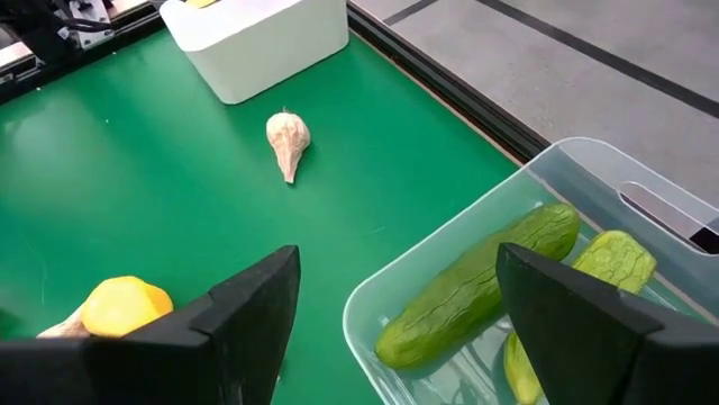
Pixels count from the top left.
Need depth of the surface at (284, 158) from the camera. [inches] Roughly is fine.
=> 14 in or so.
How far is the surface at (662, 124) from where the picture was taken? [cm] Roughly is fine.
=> Depth: 127 cm.
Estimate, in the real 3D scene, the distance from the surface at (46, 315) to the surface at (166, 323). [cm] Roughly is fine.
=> 36 cm or so.
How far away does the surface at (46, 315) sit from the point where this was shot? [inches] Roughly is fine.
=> Looks like 13 in.
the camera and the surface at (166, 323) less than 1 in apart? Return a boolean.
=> False
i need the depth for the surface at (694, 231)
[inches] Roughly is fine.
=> 8 in or so.
